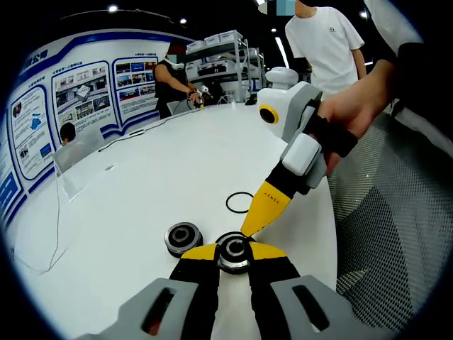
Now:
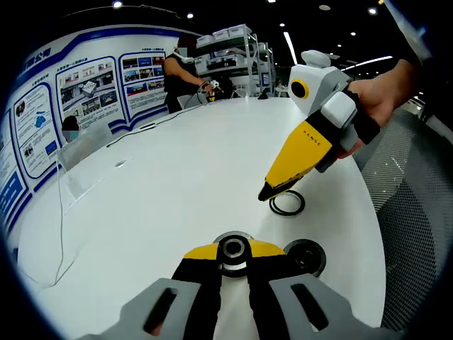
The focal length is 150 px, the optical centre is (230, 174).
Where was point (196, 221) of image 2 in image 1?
[166, 215]
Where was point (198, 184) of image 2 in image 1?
[172, 186]
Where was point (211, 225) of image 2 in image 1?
[177, 218]
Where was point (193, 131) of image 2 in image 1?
[177, 138]
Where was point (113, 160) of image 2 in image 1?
[103, 164]
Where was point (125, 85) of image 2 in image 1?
[117, 90]
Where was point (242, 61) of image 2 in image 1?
[232, 67]
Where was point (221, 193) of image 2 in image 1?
[189, 193]
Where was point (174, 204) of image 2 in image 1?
[151, 202]
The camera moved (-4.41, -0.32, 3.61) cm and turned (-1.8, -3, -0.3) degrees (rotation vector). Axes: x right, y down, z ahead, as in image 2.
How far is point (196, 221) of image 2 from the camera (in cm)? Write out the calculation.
Same point in image 1: (166, 215)
Lens distortion: too large to triangulate
Depth ≈ 17.7 cm
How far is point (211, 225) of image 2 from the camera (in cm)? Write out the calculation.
Same point in image 1: (177, 218)
Lens distortion: too large to triangulate
Depth ≈ 16.9 cm
